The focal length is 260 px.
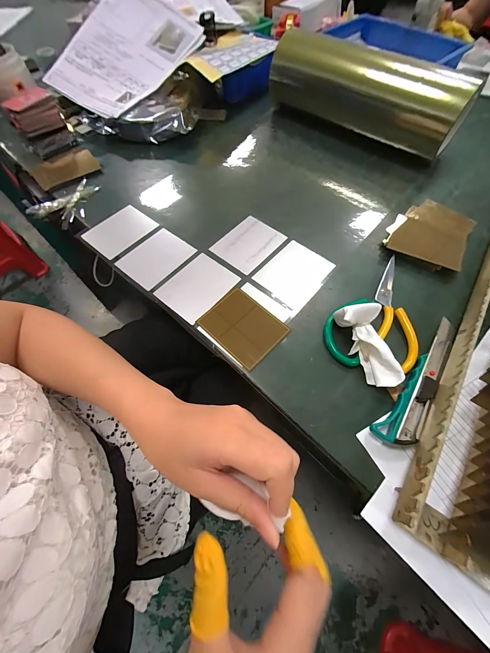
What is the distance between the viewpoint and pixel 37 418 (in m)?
0.208

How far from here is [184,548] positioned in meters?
0.349

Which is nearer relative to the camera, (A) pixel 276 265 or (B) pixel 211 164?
(A) pixel 276 265

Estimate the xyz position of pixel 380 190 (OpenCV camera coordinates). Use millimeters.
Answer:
(253, -251, 485)

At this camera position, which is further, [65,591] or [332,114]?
[332,114]

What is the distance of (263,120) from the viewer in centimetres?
57.9

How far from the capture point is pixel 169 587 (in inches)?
29.98

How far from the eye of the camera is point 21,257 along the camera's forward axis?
4.174 feet

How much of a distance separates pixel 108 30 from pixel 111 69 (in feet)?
0.367

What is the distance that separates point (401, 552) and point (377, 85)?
65.3cm

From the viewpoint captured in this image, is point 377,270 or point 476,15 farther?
point 476,15

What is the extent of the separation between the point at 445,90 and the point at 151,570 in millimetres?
800

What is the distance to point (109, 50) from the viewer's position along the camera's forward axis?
547 millimetres

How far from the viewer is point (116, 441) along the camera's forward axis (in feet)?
1.041

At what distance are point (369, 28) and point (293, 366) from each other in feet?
3.140

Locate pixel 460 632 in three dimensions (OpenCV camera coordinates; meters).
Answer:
(0.600, 0.855, 0.710)

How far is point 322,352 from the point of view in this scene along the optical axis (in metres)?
0.319

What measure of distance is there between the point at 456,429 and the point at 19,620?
38.0cm

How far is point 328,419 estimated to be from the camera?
0.280m

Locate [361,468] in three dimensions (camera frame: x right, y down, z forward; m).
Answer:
(0.119, 0.145, 0.261)

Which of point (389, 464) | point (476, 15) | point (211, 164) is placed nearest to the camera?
point (389, 464)

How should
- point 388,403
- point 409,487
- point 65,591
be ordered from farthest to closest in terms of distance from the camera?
point 388,403 > point 409,487 > point 65,591

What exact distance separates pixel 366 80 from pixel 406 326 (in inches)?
17.65
